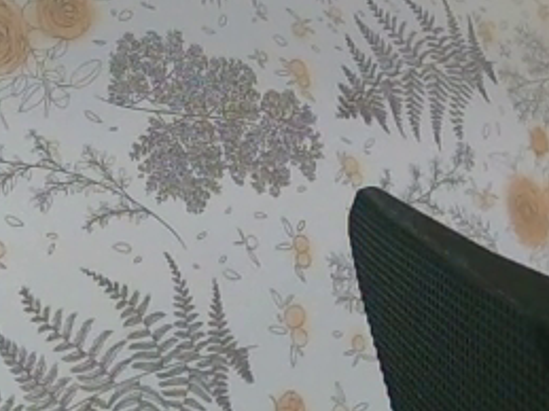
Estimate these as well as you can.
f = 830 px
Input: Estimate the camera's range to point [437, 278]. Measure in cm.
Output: 11.4 cm
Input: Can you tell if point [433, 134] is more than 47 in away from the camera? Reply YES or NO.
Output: NO
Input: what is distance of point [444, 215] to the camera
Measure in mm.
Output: 508 mm
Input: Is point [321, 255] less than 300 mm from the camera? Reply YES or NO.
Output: NO
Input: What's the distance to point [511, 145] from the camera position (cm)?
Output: 56.7 cm
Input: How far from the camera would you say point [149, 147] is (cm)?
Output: 38.1 cm
